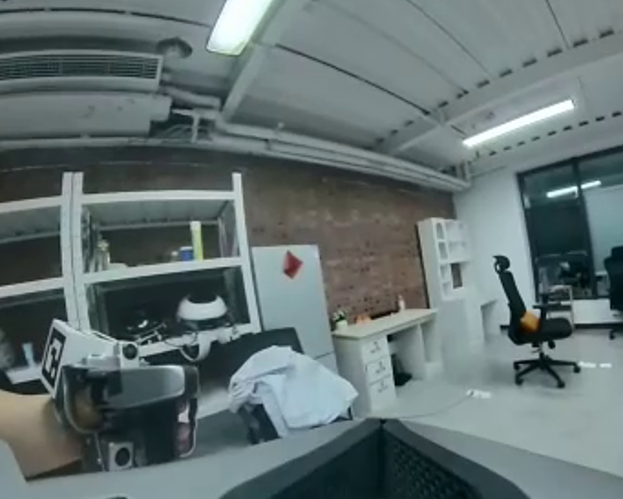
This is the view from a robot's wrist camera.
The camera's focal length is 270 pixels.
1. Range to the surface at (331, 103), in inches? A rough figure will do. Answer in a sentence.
In this image, the depth of the surface at (331, 103) is roughly 100in.
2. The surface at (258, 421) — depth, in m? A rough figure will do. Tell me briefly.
The surface at (258, 421) appears at a camera distance of 1.33m.
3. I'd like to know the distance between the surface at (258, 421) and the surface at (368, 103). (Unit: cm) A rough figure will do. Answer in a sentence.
From the surface at (258, 421) to the surface at (368, 103) it is 274cm.
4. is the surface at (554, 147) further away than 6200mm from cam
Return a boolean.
False
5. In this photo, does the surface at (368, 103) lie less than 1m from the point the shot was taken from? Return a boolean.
False
